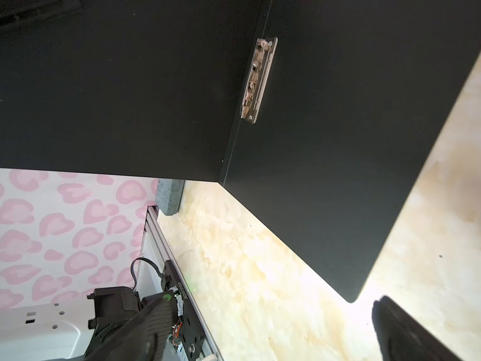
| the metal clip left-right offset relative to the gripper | 1.4cm to the left. |
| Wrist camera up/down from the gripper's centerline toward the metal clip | Up. |
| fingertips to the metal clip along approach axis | 25.3cm. |
